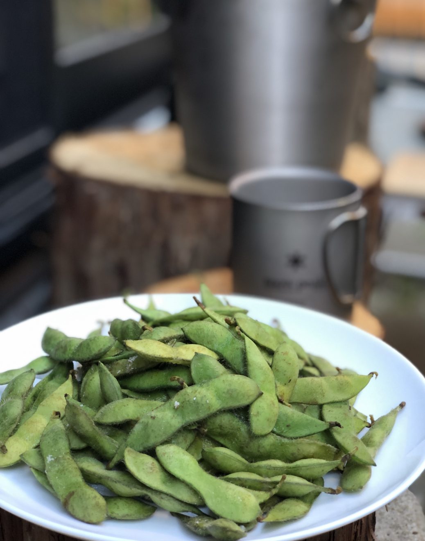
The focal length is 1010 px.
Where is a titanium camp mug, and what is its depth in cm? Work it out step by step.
Position in the image: (298, 237)
Edges: (252, 171), (349, 314)
Apparent size = √((349 - 252)² + (314 - 171)²) = 173 px
Physical size ≈ 10.2 cm
Depth = focal length · physical size / apparent size = 1010 · 10.2 / 173 = 59.5 cm
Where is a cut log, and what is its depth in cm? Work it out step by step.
Position in the image: (148, 211)
Edges: (55, 225), (377, 182)
Apparent size = √((377 - 55)² + (225 - 182)²) = 325 px
Physical size ≈ 26.6 cm
Depth = focal length · physical size / apparent size = 1010 · 26.6 / 325 = 82.7 cm
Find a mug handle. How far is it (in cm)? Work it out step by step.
Position in the image: (358, 248)
Edges: (342, 304), (350, 211)
Apparent size = √((350 - 342)² + (304 - 211)²) = 93 px
Physical size ≈ 5.5 cm
Depth = focal length · physical size / apparent size = 1010 · 5.5 / 93 = 59.7 cm
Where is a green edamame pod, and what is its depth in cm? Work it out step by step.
Position in the image: (189, 410)
Edges: (109, 464), (251, 380)
Apparent size = √((251 - 109)² + (464 - 380)²) = 165 px
Physical size ≈ 7.1 cm
Depth = focal length · physical size / apparent size = 1010 · 7.1 / 165 = 43.5 cm
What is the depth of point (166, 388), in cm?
45.7
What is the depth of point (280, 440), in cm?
43.9
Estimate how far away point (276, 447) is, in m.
0.438
